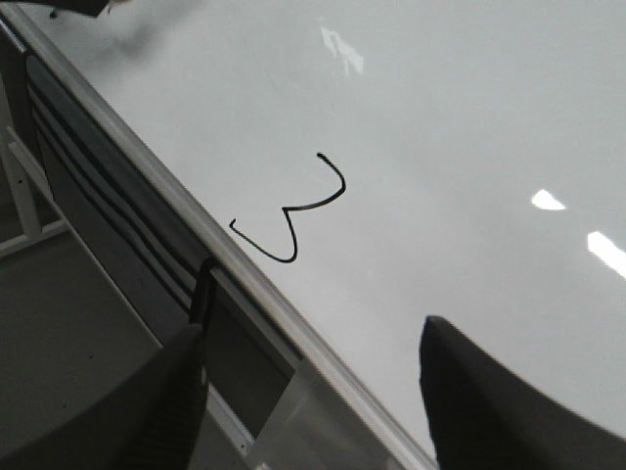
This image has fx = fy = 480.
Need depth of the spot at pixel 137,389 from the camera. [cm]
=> 8.3 cm
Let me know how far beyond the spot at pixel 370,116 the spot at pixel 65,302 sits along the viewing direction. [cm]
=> 84.4 cm
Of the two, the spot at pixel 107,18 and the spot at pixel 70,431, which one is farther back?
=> The spot at pixel 107,18
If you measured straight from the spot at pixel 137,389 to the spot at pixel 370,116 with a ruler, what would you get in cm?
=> 26.6 cm
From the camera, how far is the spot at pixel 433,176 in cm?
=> 30.1 cm
